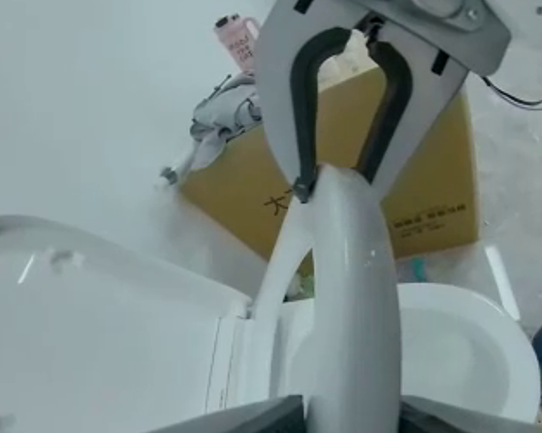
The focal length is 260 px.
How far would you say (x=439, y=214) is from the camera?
2.192ft

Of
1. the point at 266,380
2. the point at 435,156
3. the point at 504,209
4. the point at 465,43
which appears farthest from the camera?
the point at 504,209

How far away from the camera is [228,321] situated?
0.51 meters

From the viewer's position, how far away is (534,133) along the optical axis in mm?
814

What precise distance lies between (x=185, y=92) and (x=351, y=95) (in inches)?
27.67

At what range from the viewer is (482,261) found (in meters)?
0.66

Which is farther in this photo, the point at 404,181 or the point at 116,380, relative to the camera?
the point at 404,181

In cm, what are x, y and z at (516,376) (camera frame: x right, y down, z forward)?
(31.1, 19.8, 19.7)

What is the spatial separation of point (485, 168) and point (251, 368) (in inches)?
44.78

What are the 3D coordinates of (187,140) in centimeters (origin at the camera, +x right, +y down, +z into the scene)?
(-28.8, -26.2, 92.6)

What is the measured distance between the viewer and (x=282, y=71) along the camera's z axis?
122 mm

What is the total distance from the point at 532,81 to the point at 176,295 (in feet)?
6.53

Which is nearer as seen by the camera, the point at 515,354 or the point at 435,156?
the point at 515,354

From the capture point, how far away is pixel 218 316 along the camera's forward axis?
0.52 m

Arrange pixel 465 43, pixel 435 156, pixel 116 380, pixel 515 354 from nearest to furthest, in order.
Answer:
pixel 465 43 → pixel 515 354 → pixel 116 380 → pixel 435 156

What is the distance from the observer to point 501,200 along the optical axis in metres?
0.74

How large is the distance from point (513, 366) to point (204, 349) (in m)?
0.52

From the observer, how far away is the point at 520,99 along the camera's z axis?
0.98 meters

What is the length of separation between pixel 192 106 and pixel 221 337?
83.8 centimetres

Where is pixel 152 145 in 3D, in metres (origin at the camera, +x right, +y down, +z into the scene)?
(-0.361, -0.220, 0.812)

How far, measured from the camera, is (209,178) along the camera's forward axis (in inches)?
30.41

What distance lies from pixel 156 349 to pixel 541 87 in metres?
2.02

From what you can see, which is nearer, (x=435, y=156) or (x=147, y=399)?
(x=147, y=399)
